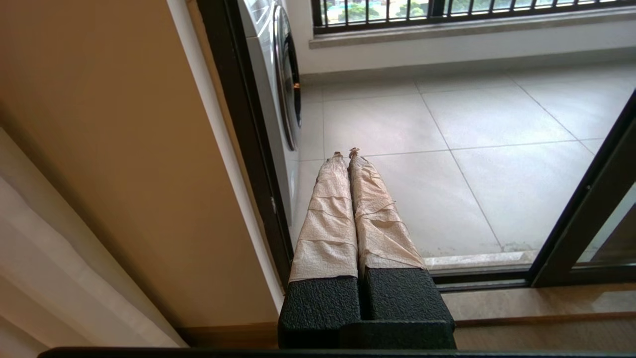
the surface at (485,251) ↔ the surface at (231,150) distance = 87.3 centimeters
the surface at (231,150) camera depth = 51.8 centimeters
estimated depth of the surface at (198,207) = 51.6 centimeters
